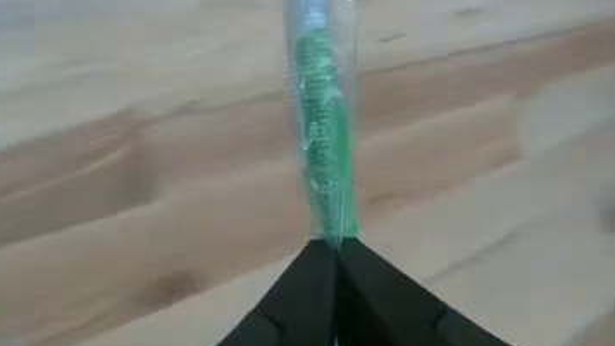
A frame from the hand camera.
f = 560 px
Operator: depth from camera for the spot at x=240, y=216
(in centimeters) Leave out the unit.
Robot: 25.5
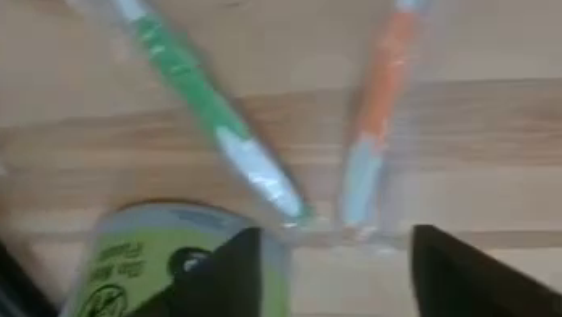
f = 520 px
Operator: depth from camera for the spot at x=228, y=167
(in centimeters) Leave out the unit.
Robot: 22.8
